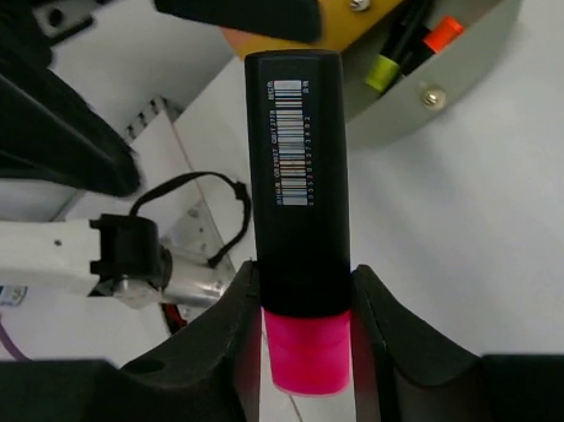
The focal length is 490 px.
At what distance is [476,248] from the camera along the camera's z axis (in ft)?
1.40

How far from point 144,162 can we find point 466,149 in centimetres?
49.9

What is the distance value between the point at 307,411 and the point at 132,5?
23.29 inches

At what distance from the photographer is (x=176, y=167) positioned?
715 millimetres

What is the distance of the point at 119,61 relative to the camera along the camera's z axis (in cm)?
75.8

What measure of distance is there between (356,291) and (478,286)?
13.36 inches

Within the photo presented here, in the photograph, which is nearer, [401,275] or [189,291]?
[401,275]

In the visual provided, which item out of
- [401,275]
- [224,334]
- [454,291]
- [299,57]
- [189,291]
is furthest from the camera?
[189,291]

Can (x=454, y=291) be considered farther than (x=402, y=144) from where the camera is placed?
No

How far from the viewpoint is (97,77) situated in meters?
0.77

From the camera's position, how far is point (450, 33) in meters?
0.44

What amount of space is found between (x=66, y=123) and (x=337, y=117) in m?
0.06

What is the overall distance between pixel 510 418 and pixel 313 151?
9.3 centimetres

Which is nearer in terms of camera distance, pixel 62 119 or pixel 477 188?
pixel 62 119

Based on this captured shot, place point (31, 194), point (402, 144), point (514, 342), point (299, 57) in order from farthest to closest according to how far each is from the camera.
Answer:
point (31, 194) > point (402, 144) > point (514, 342) > point (299, 57)

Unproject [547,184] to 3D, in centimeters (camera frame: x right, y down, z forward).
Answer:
(23.0, -2.3, 40.1)

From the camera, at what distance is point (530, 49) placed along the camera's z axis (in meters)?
0.44

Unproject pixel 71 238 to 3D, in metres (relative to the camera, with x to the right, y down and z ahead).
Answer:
(-0.198, 0.026, 0.472)

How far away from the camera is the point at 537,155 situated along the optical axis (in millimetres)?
412

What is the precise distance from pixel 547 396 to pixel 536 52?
0.49 metres

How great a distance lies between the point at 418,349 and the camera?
0.08m

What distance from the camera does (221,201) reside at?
641mm

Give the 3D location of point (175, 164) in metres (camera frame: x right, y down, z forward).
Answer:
(-0.155, -0.068, 0.719)
